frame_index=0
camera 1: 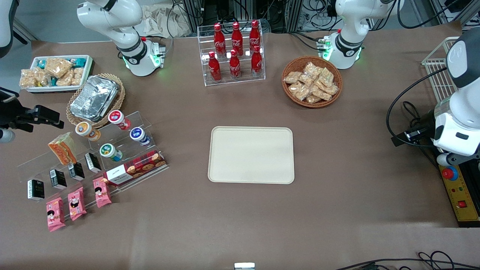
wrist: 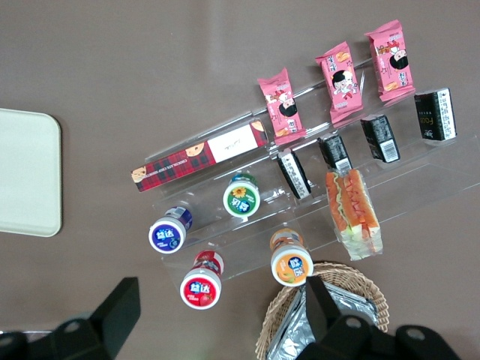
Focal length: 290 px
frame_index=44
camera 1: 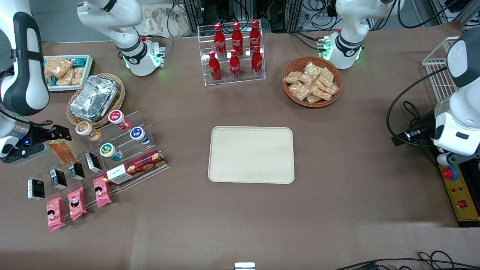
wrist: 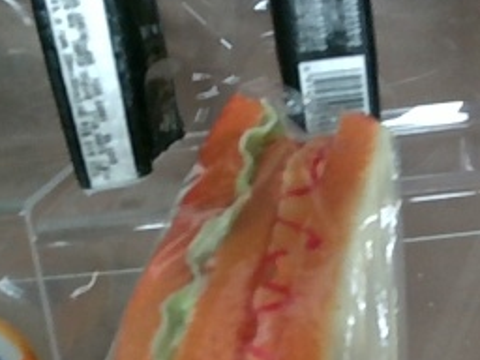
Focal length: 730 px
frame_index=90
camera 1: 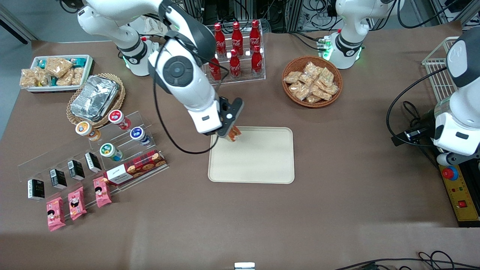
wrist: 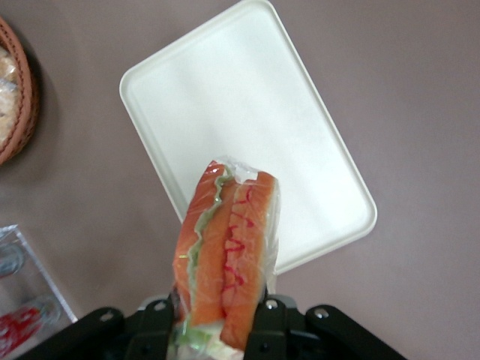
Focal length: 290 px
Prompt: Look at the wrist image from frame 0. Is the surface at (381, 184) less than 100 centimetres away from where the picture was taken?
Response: Yes.

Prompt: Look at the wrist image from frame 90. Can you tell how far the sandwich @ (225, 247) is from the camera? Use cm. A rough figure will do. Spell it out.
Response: Twelve centimetres.

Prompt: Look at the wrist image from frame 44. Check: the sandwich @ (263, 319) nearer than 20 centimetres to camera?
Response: Yes.

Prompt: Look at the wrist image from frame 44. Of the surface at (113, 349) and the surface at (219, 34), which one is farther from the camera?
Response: The surface at (219, 34).

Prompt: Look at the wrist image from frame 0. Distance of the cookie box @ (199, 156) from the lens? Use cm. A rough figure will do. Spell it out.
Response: Forty-eight centimetres.

